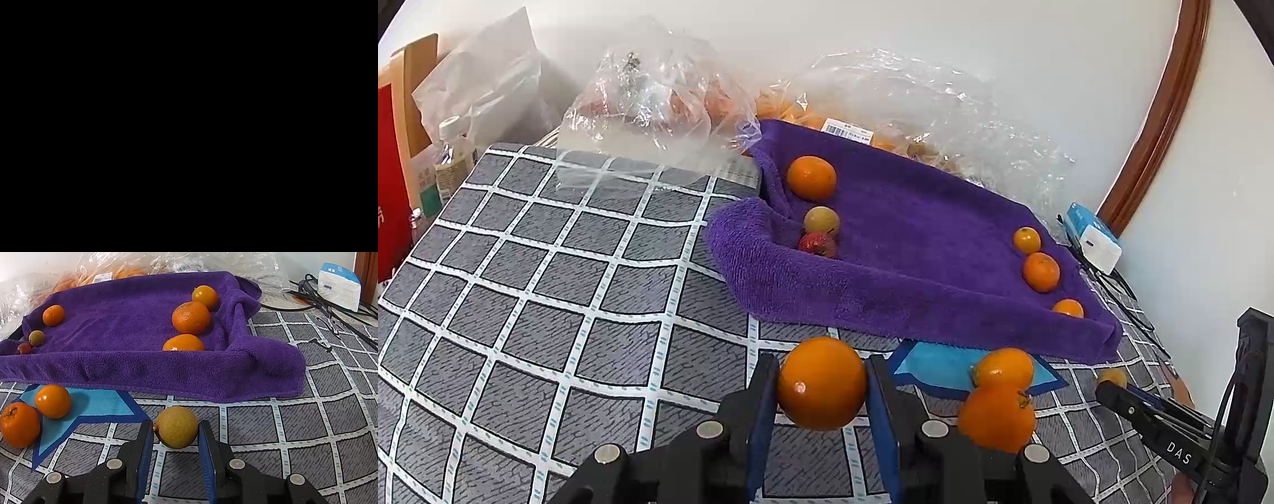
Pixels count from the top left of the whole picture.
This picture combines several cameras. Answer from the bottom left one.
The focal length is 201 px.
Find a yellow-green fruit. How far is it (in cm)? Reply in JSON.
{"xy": [177, 426], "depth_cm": 10.9}
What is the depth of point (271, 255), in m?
0.304
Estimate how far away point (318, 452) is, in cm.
10.8
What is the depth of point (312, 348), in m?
0.179
